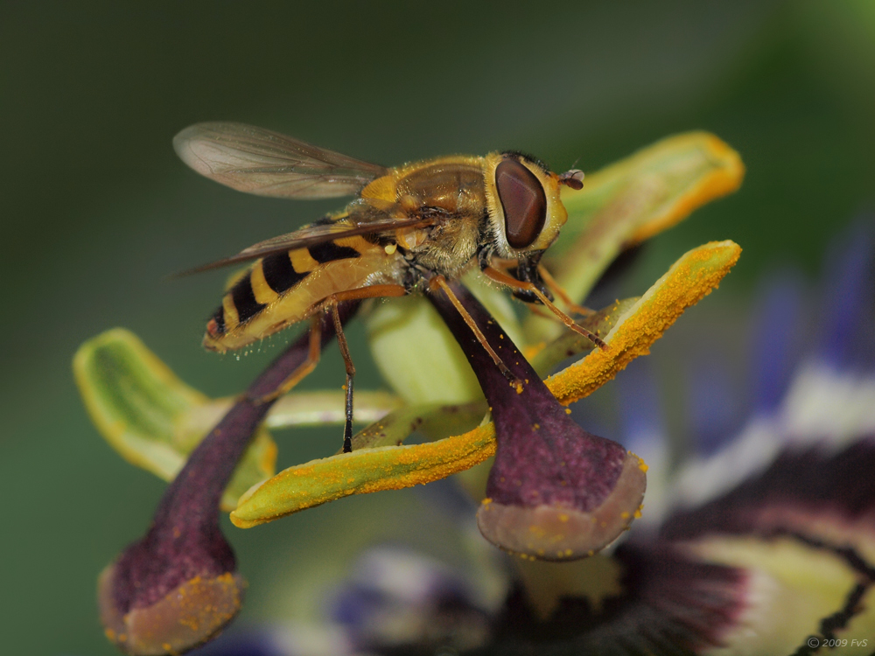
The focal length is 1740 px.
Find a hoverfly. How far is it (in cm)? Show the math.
Position in the image: (376, 234)
Edges: (194, 269), (558, 231)
Span in the image = √((558 - 194)² + (269 - 231)²) = 366 px
Physical span ≈ 1.0 cm
Distance = focal length × physical span / span in the image = 1740 × 1.0 / 366 = 4.8 cm
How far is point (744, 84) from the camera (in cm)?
6.0
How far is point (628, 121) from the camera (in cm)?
6.4
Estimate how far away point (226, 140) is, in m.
0.054
